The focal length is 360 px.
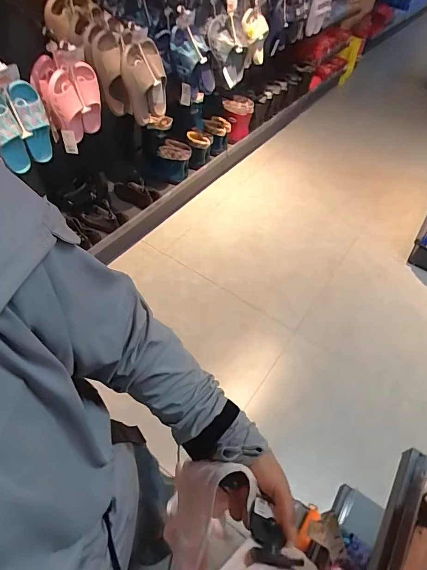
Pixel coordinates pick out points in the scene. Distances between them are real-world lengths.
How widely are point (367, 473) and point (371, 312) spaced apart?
0.785 metres

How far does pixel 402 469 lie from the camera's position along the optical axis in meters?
0.600

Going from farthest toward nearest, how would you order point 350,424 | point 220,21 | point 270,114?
point 270,114, point 220,21, point 350,424

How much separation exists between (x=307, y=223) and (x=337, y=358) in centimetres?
94.9

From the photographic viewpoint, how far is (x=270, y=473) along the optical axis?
41.6cm

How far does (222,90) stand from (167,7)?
68.1 centimetres

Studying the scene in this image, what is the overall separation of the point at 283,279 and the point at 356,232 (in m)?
0.696

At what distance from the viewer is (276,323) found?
1.823 m

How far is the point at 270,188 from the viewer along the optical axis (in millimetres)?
2496

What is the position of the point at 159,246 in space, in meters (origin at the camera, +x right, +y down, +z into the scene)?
(-0.307, -0.217, 2.067)

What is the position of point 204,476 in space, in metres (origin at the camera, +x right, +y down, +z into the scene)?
(-0.010, 0.225, 0.428)

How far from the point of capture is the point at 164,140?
82.89 inches

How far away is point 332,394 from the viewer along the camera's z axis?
1.683m

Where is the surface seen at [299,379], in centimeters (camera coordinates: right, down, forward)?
(40.3, 44.4, 170.4)

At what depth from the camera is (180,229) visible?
215.0 cm

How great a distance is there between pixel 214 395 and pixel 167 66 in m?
1.689

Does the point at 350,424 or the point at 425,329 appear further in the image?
the point at 425,329

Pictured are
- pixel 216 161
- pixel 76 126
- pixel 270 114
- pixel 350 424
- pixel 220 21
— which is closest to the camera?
pixel 76 126

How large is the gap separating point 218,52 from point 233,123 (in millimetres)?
553

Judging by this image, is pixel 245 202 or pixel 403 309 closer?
pixel 403 309

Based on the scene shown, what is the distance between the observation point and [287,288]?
197.1 centimetres

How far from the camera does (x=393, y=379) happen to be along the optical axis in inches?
69.35

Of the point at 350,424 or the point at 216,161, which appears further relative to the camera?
the point at 216,161
